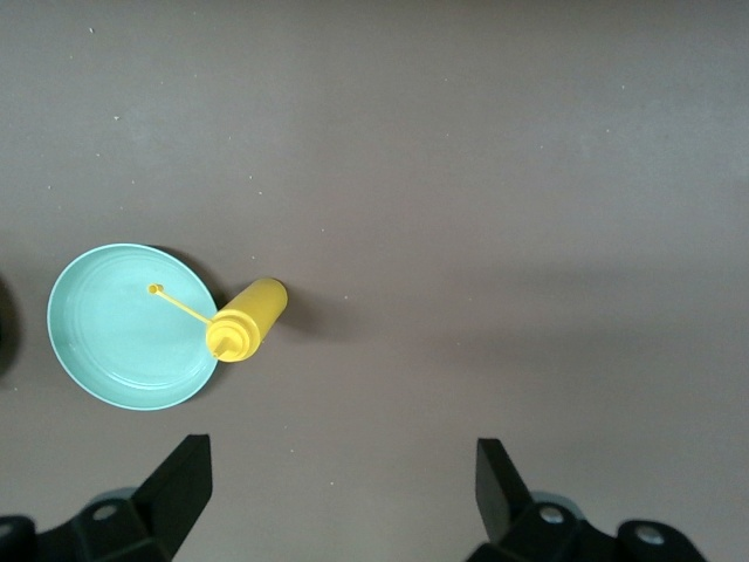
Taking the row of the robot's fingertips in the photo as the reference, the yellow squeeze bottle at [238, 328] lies above it.
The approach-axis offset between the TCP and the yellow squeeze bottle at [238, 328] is 22 centimetres.
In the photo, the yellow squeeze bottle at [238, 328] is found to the left of the gripper.
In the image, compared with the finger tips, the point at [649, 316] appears higher.
